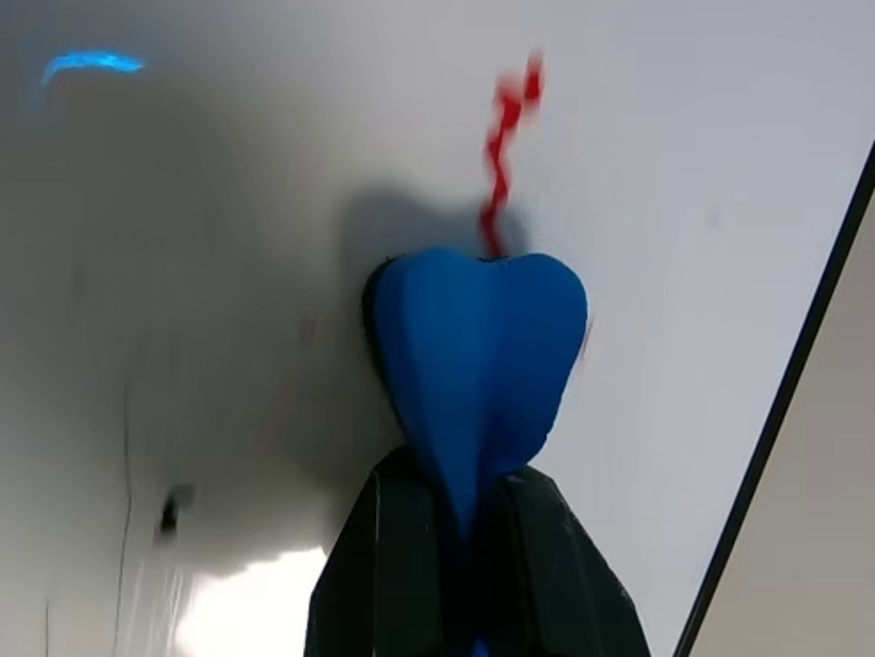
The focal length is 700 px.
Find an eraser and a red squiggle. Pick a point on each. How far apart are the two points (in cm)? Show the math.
Eraser: at (478, 366), depth ~ 10.9 cm
Red squiggle: at (499, 150), depth ~ 11.9 cm
Offset in the image plane ~ 3.8 cm
Depth offset = 11.9 - 10.9 = 1.0 cm
Straight-line distance = sqrt(offset in the image plane**2 + depth offset**2) = sqrt(3.8**2 + 1.0**2) = 3.9 cm
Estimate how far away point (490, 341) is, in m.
0.110
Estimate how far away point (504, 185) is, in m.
0.122
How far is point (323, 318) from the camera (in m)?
0.118
